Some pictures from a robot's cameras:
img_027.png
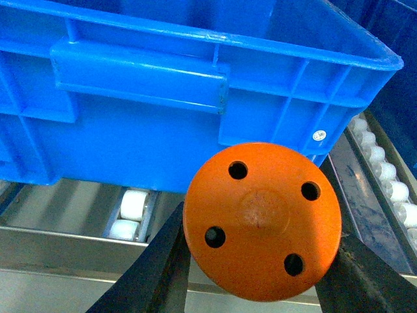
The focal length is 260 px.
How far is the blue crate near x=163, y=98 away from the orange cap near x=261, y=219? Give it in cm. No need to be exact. 10 cm
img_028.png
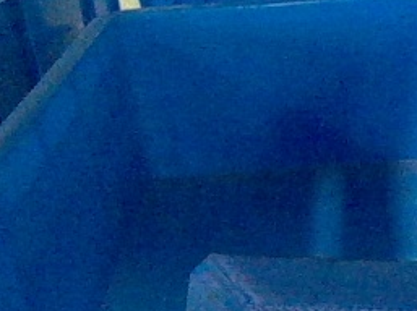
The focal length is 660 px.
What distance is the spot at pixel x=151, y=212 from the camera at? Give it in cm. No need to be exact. 57 cm
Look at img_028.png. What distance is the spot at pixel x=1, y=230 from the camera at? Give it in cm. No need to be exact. 33 cm
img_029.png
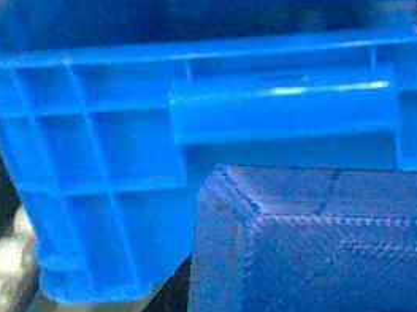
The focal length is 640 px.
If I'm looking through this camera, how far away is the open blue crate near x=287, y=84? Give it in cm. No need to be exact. 28 cm
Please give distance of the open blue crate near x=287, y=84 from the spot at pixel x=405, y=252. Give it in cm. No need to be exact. 22 cm
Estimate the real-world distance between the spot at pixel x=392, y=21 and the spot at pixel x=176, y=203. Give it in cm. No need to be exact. 41 cm
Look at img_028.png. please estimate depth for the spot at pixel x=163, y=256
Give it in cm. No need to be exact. 51 cm
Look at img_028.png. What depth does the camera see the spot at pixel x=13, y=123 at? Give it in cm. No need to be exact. 38 cm
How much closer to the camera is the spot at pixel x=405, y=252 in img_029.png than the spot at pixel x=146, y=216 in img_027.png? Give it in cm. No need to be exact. 19 cm
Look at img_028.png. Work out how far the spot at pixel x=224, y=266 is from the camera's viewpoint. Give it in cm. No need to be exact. 7 cm
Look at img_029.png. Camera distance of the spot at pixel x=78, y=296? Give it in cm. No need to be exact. 38 cm
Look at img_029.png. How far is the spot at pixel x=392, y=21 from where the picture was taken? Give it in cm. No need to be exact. 64 cm
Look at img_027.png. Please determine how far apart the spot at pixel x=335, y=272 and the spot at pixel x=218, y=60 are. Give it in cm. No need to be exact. 12 cm
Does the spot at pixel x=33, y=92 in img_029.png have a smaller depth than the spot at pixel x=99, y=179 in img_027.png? nope
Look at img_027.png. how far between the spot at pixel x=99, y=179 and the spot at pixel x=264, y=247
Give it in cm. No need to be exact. 20 cm
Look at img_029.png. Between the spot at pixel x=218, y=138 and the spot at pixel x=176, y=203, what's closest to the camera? the spot at pixel x=218, y=138
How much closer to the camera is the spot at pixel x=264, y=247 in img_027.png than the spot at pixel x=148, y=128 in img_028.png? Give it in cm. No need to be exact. 52 cm
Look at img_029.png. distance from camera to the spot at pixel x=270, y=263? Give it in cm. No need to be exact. 6 cm
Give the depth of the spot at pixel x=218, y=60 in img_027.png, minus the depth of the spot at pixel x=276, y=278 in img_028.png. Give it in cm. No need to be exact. 8 cm
